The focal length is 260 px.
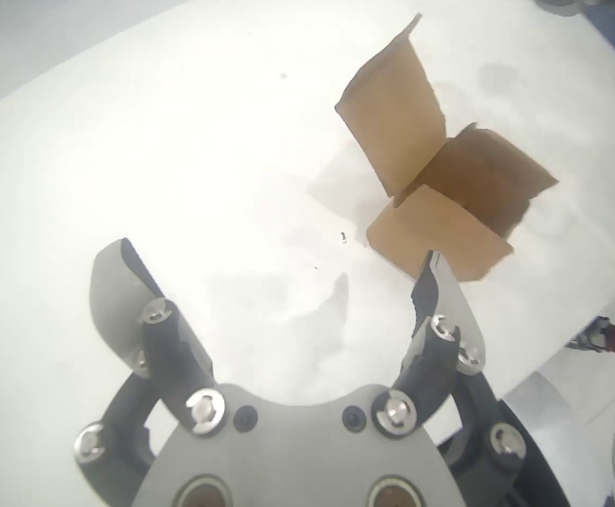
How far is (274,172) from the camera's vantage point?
0.272 m

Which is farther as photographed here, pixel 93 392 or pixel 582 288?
pixel 582 288

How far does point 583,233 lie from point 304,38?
0.401m

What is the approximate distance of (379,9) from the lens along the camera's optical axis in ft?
1.022

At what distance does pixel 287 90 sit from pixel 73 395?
1.270ft

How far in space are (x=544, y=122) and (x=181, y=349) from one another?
1.418ft

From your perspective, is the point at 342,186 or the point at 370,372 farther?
the point at 342,186

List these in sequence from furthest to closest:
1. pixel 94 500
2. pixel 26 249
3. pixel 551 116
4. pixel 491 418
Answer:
pixel 551 116 > pixel 26 249 > pixel 94 500 > pixel 491 418

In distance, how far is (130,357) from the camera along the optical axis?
0.238 ft

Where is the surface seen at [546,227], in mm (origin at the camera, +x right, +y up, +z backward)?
(259, 27, -267)

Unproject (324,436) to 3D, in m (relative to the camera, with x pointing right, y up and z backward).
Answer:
(0.004, -0.039, -0.055)

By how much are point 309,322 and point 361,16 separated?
1.274ft

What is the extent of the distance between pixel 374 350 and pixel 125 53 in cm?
46.3

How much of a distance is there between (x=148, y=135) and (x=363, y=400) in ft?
1.102

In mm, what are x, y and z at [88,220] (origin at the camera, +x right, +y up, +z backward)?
(-234, 35, -259)

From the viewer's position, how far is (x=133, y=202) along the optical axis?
0.263m

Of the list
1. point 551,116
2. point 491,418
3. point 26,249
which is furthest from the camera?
point 551,116

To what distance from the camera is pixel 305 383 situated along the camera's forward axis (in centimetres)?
23.7

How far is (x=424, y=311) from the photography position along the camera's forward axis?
10.1 cm

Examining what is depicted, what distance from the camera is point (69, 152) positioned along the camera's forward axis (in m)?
0.272

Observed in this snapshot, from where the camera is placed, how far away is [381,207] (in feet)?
0.878

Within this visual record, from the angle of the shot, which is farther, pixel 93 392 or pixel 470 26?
pixel 470 26

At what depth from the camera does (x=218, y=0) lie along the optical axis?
31.2cm
